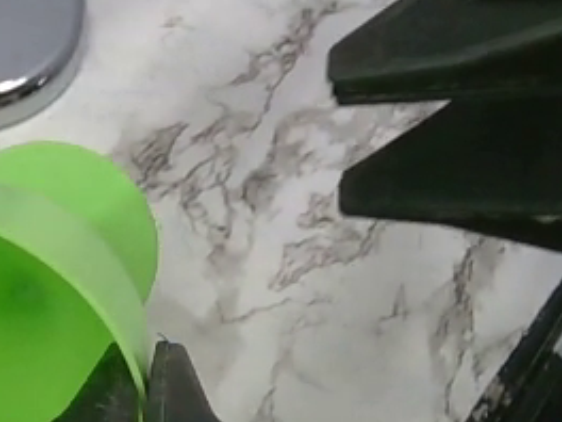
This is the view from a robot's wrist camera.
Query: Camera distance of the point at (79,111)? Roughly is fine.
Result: Approx. 42cm.
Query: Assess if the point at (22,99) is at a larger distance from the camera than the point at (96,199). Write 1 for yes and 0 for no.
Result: 1
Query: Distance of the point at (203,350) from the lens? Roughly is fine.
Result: Approx. 39cm.
